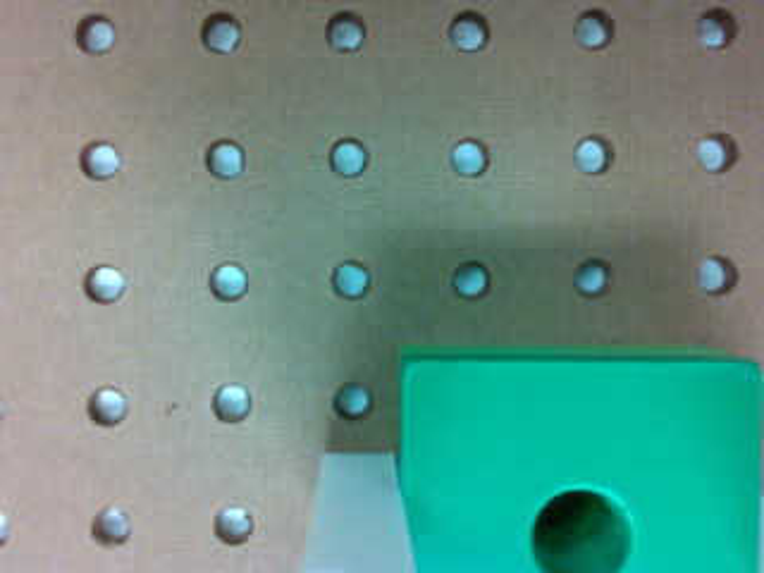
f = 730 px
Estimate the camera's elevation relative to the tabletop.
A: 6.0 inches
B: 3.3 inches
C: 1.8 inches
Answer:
A
